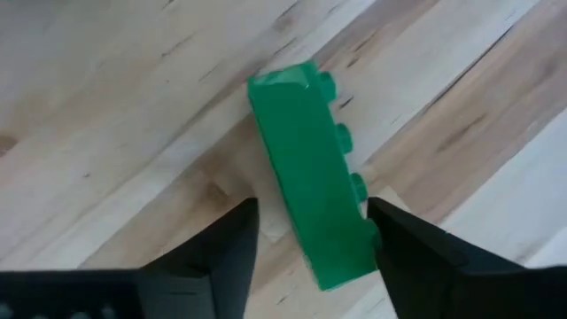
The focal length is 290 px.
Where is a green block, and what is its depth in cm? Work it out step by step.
Location: (310, 175)
Edges: (284, 68), (354, 279)
Apparent size = sqrt((354 - 284)^2 + (279 - 68)^2) = 222 px
Physical size: about 6.6 cm
Distance from the camera = focal length * physical size / apparent size = 290 * 6.6 / 222 = 8.6 cm
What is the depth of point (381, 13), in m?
0.11
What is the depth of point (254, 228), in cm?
9.5
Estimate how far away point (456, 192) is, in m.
0.12
